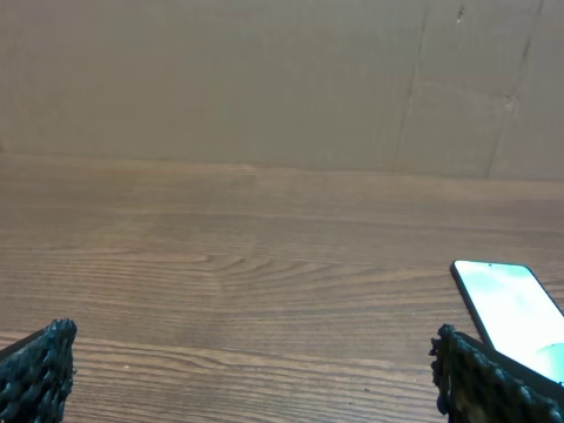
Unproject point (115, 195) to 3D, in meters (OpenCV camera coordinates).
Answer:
(-0.228, -0.022, 0.510)

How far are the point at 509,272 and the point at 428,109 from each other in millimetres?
280

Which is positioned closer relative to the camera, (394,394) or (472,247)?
(394,394)

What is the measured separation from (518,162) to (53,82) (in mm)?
731

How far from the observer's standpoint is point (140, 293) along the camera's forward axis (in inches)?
13.65

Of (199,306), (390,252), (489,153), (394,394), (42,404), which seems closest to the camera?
(42,404)

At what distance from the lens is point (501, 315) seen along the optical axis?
0.337 meters

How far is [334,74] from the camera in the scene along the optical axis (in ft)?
1.815

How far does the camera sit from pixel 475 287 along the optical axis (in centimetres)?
36.8

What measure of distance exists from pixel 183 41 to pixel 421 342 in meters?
0.483

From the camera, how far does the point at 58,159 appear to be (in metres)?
0.611

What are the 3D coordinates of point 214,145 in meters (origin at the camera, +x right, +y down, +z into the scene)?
(-0.109, -0.107, 0.609)

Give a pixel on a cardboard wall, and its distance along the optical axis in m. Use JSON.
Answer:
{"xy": [257, 81], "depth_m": 0.560}

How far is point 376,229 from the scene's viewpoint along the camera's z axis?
0.465 meters

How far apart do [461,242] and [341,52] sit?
300 mm

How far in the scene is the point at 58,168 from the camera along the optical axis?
1.900 ft

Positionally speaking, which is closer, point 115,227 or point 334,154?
point 115,227

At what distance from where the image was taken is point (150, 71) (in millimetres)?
556
